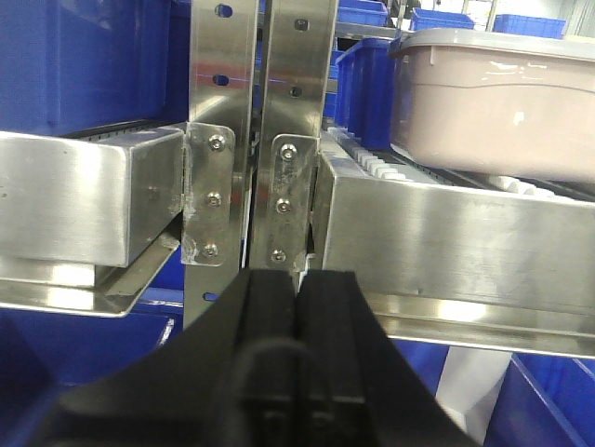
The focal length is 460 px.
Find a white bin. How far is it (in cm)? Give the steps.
Position in the image: (493, 102)
Edges: (488, 172), (501, 34)
Span in pixels = sqrt((501 - 488)^2 + (172 - 34)^2) = 139 px
Real span ≈ 14.0 cm
Distance = focal length * real span / span in pixels = 460 * 14.0 / 139 = 46.3 cm
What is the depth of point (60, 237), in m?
0.248
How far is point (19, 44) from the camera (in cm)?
33.6
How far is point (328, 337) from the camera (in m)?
0.083
